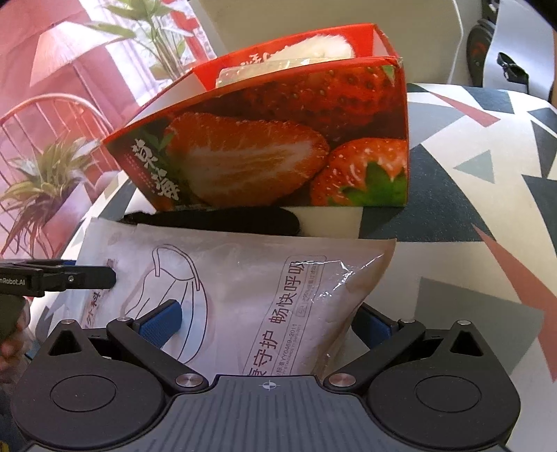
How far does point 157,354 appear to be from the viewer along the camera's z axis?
65 millimetres

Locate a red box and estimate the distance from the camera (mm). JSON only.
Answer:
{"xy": [278, 146], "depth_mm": 191}

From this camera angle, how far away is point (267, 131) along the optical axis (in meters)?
0.183

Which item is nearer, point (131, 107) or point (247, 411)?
point (247, 411)

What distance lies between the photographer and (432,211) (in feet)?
0.618

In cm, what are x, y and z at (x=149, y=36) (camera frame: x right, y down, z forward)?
(-33.4, -59.5, 51.3)

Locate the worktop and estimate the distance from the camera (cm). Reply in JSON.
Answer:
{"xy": [487, 195], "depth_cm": 17.1}

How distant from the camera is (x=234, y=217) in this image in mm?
263

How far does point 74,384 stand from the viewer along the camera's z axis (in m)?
0.043

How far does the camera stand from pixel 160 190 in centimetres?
29.2

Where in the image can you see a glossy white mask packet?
[264,295]

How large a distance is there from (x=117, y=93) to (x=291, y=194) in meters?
0.580

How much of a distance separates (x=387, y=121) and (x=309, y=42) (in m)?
0.200

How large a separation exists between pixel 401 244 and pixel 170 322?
6.68 inches

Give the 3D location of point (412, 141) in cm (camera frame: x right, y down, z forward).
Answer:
(17.0, -11.8, 25.0)

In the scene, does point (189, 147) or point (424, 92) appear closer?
point (189, 147)

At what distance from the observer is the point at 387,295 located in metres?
0.164

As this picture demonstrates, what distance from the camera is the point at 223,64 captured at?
34.1 centimetres

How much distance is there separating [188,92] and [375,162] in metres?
0.330

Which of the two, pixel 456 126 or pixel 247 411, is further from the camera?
pixel 456 126
